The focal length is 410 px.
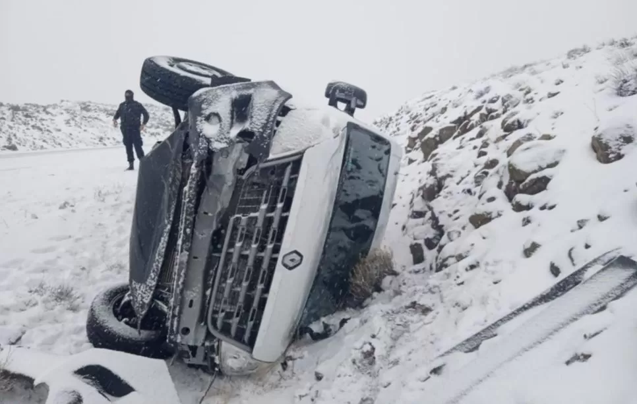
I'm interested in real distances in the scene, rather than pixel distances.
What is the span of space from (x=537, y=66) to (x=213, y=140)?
5.64 m

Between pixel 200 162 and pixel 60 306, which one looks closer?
pixel 200 162

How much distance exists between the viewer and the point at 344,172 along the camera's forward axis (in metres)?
2.60

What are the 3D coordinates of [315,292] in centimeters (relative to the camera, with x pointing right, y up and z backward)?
(-2, -57, -256)

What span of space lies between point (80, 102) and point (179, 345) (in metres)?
21.7

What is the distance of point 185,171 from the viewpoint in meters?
2.56

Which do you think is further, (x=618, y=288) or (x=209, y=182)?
(x=209, y=182)

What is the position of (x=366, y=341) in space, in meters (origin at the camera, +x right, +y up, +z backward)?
(0.29, -0.82, -2.42)

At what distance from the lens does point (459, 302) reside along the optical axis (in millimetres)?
2268

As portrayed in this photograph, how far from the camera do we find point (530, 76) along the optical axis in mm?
4516

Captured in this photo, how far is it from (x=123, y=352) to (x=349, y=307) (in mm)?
1440

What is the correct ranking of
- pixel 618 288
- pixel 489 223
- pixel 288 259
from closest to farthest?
pixel 618 288
pixel 288 259
pixel 489 223

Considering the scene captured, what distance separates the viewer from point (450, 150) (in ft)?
13.4

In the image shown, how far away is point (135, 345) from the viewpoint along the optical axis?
2.69 m

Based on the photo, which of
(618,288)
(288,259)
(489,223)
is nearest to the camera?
(618,288)

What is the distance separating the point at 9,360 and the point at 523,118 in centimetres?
403

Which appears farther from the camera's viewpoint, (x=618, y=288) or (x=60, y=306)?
(x=60, y=306)

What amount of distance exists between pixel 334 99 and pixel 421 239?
4.39ft

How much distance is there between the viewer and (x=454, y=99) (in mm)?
5715

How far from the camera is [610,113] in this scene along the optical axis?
274 cm

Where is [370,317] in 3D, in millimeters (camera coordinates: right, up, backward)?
(329, -734, -2609)

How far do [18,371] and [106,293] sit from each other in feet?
2.67

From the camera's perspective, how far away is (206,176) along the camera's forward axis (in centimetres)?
240
